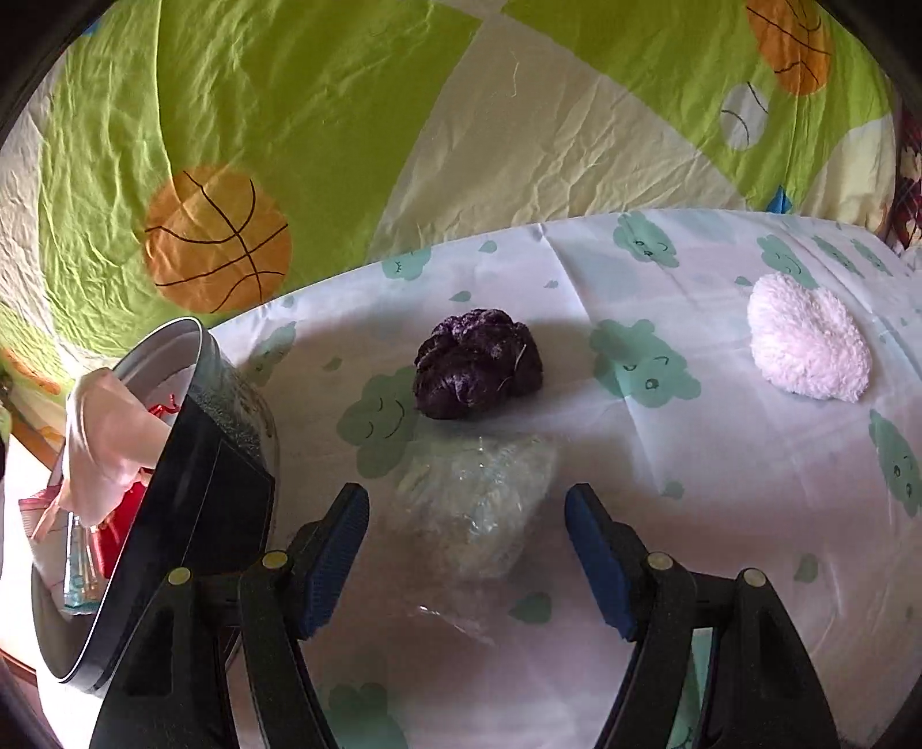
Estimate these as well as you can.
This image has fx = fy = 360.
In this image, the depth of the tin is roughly 0.102 m.
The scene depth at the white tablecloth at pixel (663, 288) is 0.180 m.
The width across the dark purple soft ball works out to 0.053 m.
